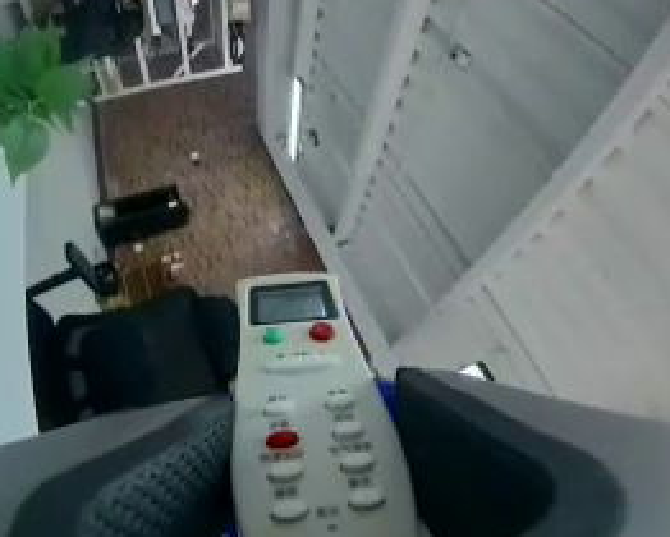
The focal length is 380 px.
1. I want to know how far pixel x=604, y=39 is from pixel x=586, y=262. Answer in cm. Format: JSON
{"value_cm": 118.7}
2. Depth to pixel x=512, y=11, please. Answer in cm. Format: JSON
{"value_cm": 171.4}
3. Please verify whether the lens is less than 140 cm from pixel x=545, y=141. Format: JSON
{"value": false}
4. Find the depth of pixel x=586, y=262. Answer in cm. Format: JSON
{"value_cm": 200.1}
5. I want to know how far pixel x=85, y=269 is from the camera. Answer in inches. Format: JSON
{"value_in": 45.1}
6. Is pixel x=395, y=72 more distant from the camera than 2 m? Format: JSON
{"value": true}
